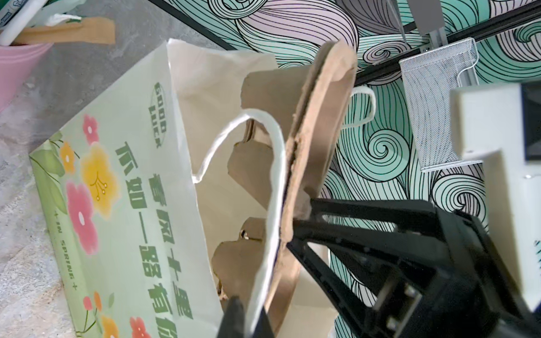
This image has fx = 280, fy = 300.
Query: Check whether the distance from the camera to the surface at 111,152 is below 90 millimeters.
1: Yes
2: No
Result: 2: No
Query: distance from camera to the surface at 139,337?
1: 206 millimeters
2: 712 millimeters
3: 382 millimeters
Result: 1: 206 millimeters
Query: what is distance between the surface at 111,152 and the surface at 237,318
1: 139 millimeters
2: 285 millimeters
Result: 1: 139 millimeters
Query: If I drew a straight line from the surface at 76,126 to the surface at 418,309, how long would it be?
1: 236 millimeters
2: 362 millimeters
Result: 1: 236 millimeters
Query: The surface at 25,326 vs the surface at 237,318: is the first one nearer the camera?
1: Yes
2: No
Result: 2: No
